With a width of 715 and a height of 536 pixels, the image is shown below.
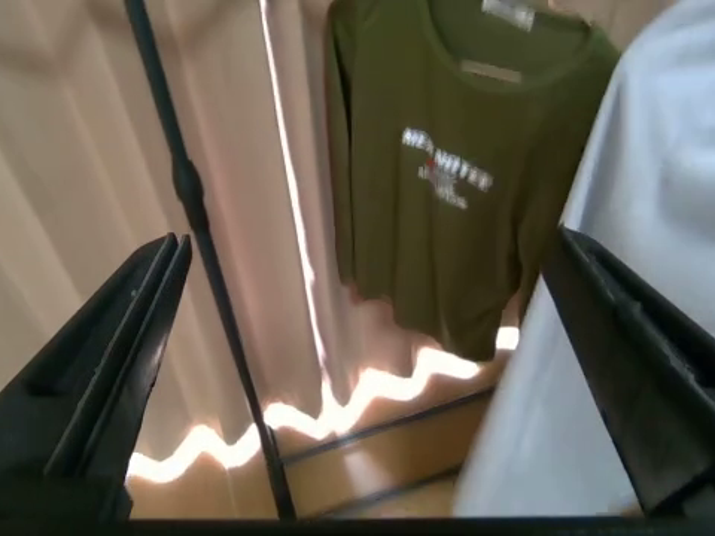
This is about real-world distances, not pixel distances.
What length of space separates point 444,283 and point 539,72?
36.4 cm

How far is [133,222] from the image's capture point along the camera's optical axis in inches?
32.19

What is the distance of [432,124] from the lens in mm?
647

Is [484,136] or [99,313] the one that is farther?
[484,136]

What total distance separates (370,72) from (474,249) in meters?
0.288

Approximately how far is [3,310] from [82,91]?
0.441 m

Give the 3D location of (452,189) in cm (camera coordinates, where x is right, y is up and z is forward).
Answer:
(12.9, 10.9, 68.4)

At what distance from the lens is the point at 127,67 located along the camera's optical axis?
0.635 meters

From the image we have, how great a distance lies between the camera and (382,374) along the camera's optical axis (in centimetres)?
130.4

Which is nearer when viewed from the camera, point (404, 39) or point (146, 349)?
point (146, 349)

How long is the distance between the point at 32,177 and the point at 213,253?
0.291m

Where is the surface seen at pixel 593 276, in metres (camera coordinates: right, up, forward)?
(0.065, -0.002, 0.138)

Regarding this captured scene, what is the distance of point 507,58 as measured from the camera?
21.07 inches

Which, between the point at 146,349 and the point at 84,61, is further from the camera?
the point at 84,61

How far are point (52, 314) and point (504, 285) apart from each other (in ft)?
2.567

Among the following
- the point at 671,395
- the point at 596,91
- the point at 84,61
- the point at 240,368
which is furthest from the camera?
the point at 240,368

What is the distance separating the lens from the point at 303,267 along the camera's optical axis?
0.935 meters

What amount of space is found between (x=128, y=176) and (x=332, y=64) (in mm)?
360

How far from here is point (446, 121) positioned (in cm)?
62.9

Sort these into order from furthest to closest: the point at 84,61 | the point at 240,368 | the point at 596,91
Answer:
1. the point at 240,368
2. the point at 84,61
3. the point at 596,91

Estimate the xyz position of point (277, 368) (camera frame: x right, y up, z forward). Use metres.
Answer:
(-0.197, -0.245, 1.180)

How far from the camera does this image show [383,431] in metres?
1.209

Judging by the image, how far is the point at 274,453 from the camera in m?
1.046
